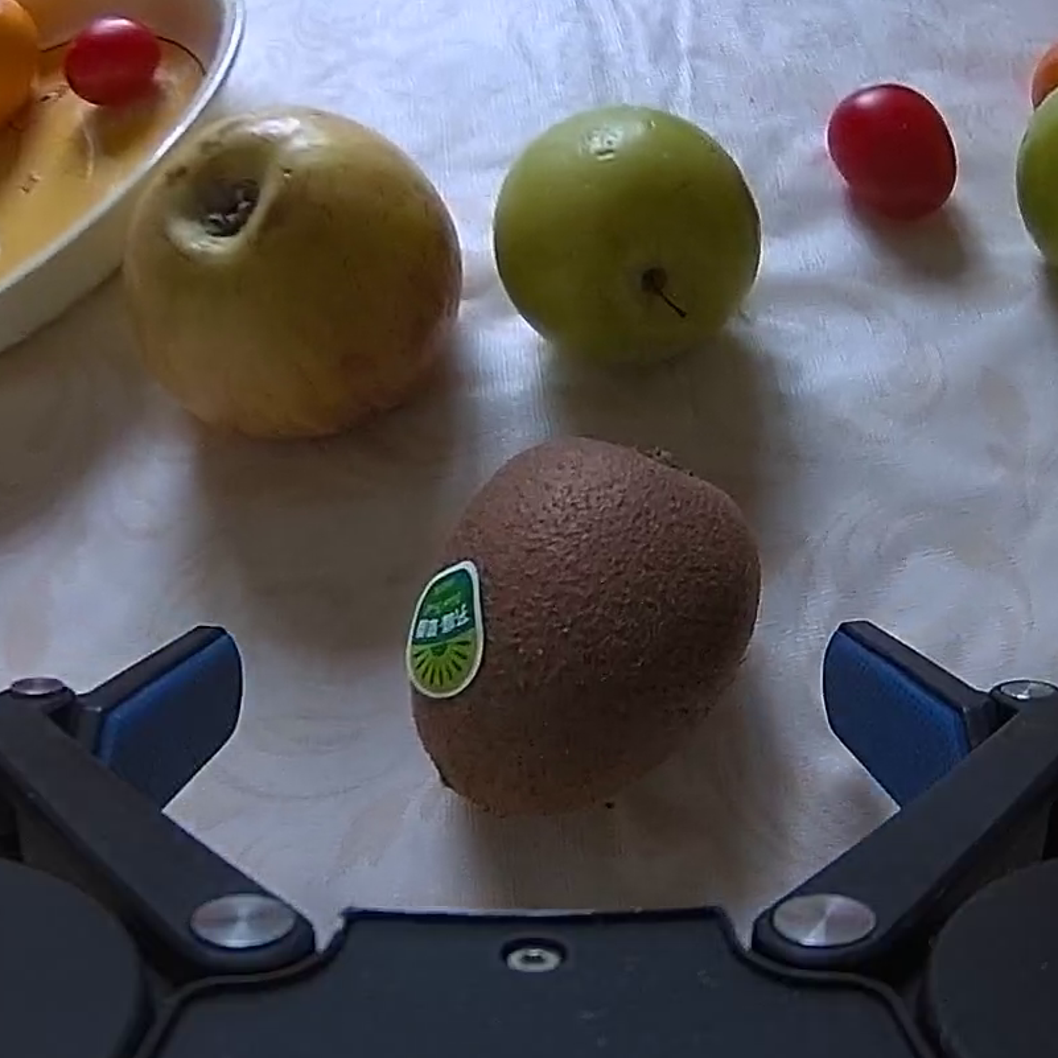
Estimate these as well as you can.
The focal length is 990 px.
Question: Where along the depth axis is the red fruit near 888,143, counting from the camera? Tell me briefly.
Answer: Around 211mm.

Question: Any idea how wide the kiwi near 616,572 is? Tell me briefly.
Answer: Around 45mm across.

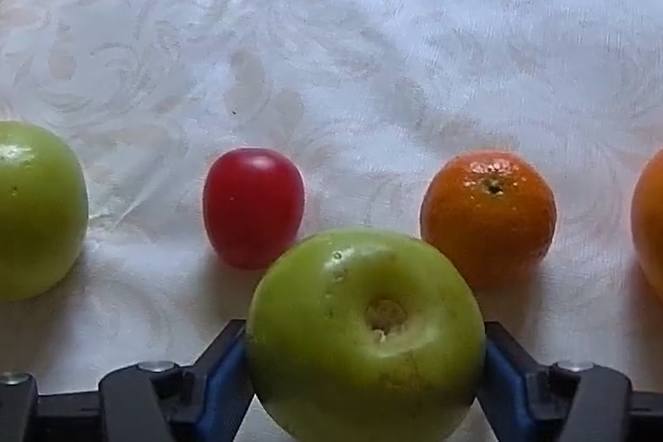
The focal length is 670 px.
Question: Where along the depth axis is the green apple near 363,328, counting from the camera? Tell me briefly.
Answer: Around 113mm.

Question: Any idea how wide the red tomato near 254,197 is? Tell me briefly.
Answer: Around 28mm across.

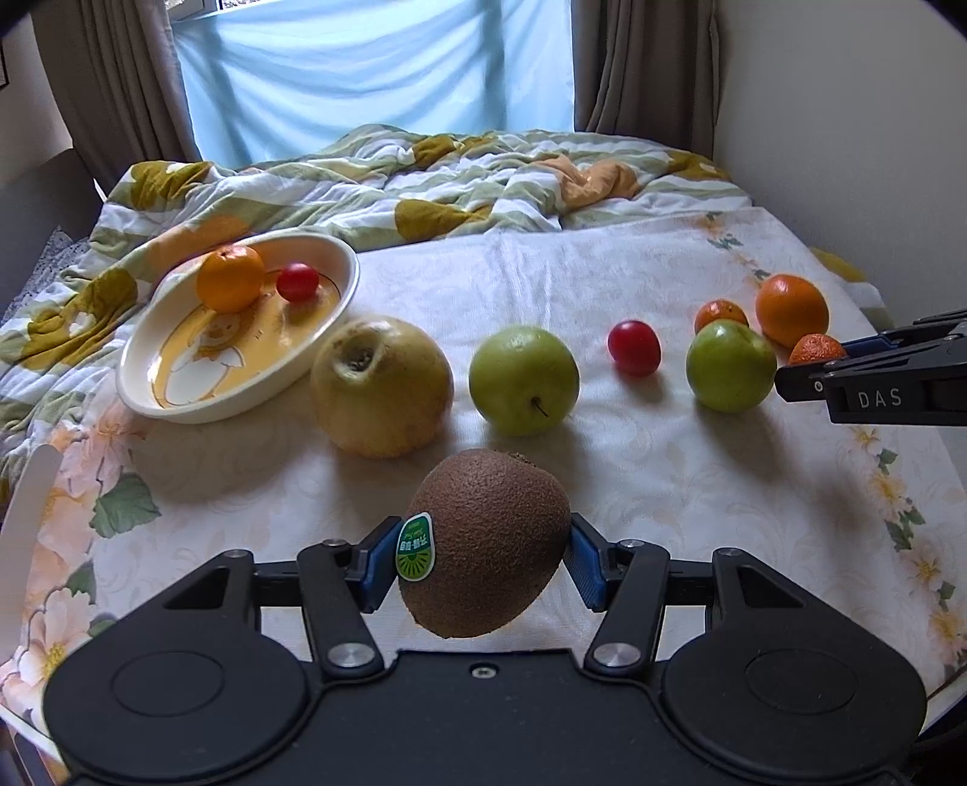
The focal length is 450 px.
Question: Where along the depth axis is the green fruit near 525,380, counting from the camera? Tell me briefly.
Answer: Around 201mm.

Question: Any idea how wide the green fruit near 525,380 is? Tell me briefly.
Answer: Around 51mm across.

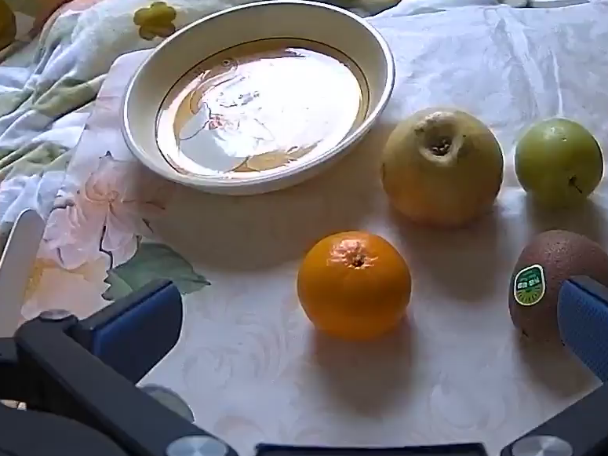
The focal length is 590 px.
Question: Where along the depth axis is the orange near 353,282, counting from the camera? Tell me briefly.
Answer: Around 273mm.

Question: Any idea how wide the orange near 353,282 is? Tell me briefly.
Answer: Around 56mm across.

